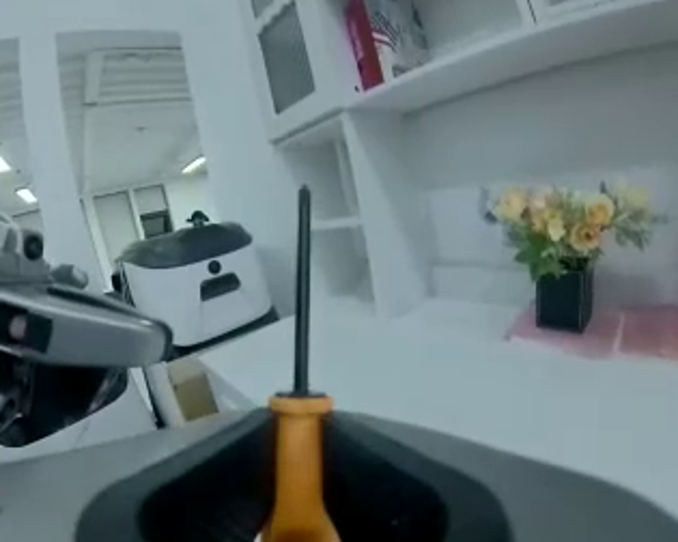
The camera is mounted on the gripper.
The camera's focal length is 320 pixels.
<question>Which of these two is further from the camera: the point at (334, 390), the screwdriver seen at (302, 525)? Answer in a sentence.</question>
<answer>Comparing how far the point at (334, 390) and the screwdriver seen at (302, 525) are from the camera, the farther is the point at (334, 390).</answer>
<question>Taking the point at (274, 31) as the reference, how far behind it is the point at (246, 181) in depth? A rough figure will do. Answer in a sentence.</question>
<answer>From the camera, the point at (246, 181) is more distant than the point at (274, 31) by 30 in.</answer>
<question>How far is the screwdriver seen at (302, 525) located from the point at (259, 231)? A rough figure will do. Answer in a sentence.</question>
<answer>The actual distance between the screwdriver seen at (302, 525) and the point at (259, 231) is close to 59 in.</answer>
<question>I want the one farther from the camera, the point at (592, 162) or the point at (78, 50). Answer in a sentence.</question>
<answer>Depth comparison of the point at (592, 162) and the point at (78, 50): the farther is the point at (78, 50).</answer>
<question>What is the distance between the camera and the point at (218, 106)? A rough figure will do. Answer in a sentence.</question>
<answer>The range from the camera to the point at (218, 106) is 58 in.</answer>
